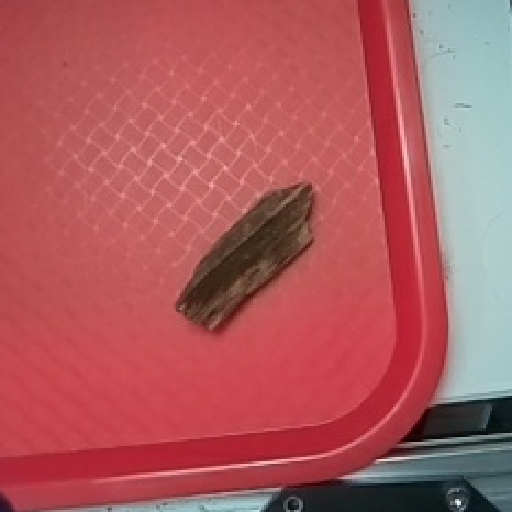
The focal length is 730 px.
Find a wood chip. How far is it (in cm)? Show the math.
Pixel: (245, 253)
Endpoints: (184, 315), (315, 195)
Size in the image = √((315 - 184)² + (315 - 195)²) = 178 px
Physical size ≈ 7.2 cm
Distance = focal length × physical size / size in the image = 730 × 7.2 / 178 = 29.5 cm
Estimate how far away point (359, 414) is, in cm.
28.5
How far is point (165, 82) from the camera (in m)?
0.302
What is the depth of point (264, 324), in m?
0.293
